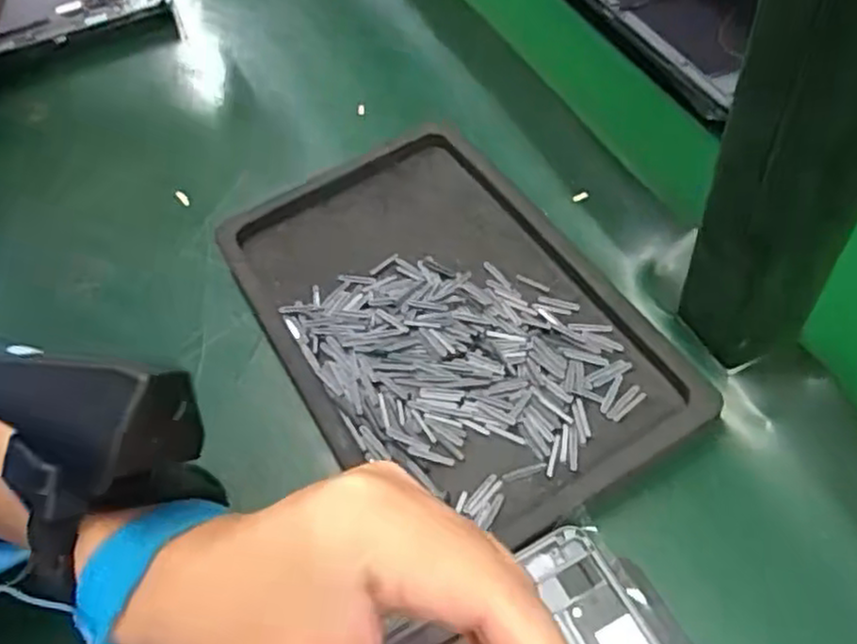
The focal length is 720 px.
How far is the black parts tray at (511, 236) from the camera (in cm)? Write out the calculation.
Edge pixels: (280, 194), (588, 502)
True size ≈ 22.0 cm
Size in pixels = √((588 - 280)² + (502 - 194)²) = 436 px
Depth = focal length × true size / size in pixels = 720 × 22.0 / 436 = 36.3 cm
